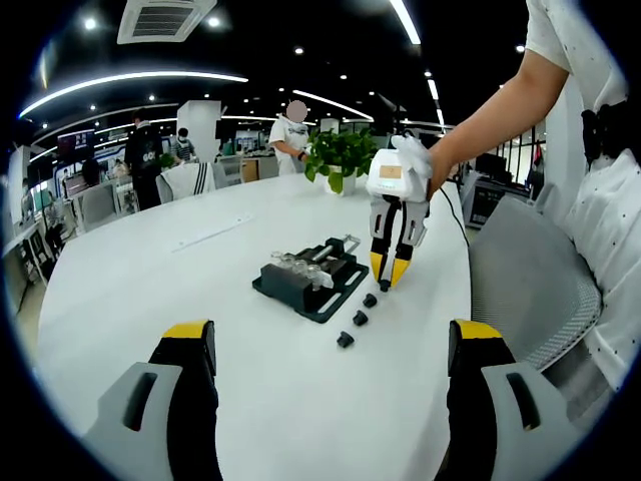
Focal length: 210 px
> What's the distance from my viewpoint to the point at <399, 309>, in millimeters? Leave out the unit.
277
> Give the depth of the point at <201, 98> relative to the camera. [millimeters] Leave out the unit.
4315
> Order the point at <366, 405> and the point at <169, 318> by distance to the camera: which is closest?
point at <366, 405>
> Which has the larger depth value, the point at <249, 203> or the point at <242, 325>?
point at <249, 203>
> The point at <429, 126> closer than 9000 mm to the lens?
Yep.
